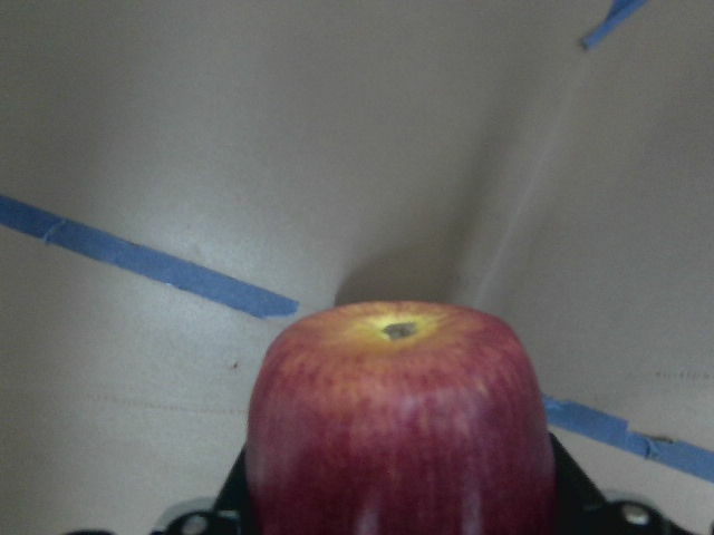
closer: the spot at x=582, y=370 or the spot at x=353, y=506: the spot at x=353, y=506
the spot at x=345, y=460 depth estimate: 4.9 inches
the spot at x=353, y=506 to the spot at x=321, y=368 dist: 1.4 inches
